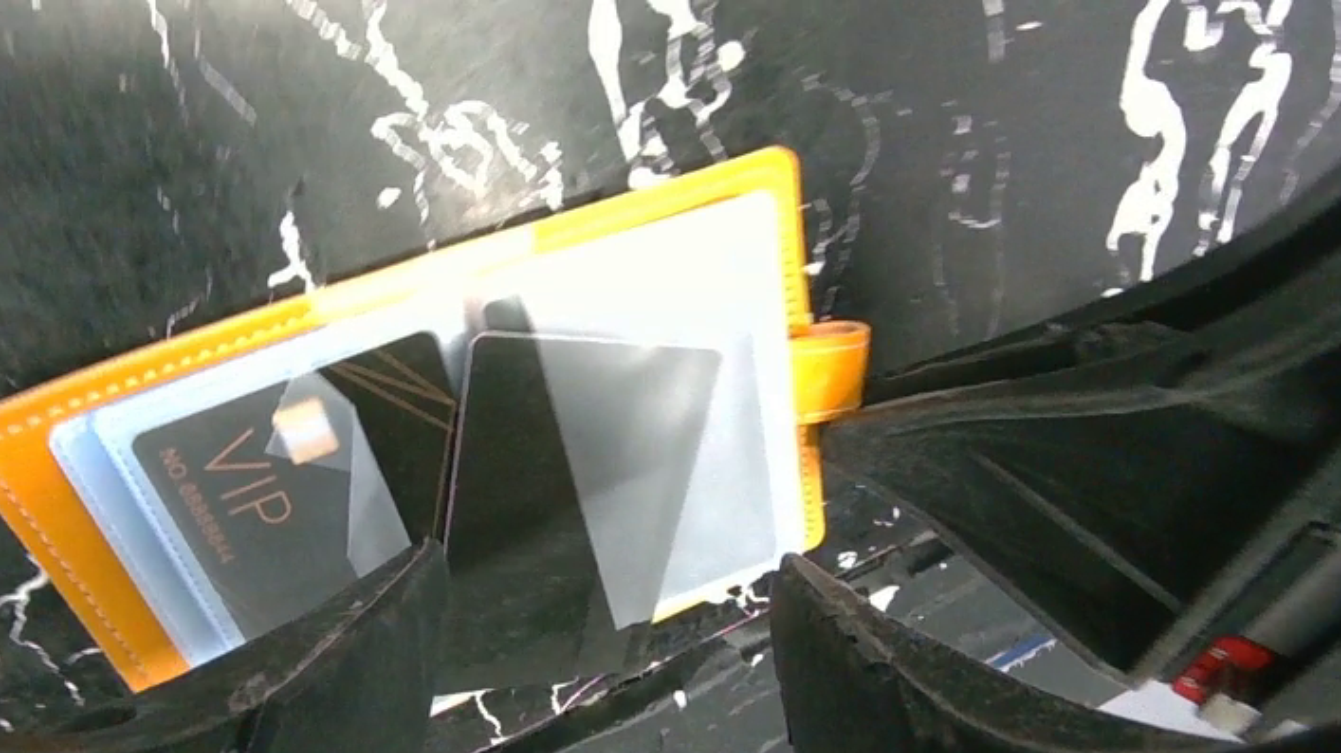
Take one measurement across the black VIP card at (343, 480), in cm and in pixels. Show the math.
Physical size ≈ 4.9 cm
Endpoints: (186, 538), (447, 442)
Size in the image = √((447 - 186)² + (538 - 442)²) = 278 px
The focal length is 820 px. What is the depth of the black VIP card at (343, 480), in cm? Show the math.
Distance = focal length · physical size / size in the image = 820 · 4.9 / 278 = 14.5 cm
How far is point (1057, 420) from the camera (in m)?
0.151
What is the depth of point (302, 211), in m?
0.139
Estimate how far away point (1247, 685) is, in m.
0.143
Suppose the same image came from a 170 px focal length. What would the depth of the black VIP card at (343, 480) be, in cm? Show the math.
Distance = focal length · physical size / size in the image = 170 · 4.9 / 278 = 3.0 cm
